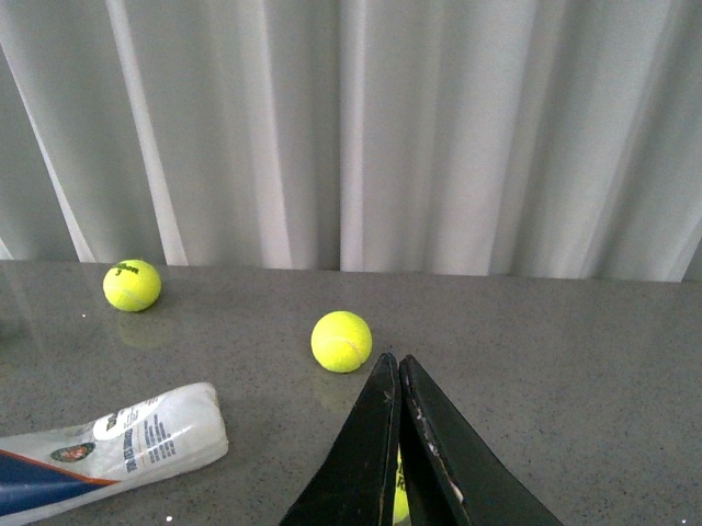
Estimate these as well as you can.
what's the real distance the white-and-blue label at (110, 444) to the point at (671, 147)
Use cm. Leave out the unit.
73.8
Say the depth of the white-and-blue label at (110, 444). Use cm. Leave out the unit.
33.1
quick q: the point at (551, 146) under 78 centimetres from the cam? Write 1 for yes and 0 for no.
1
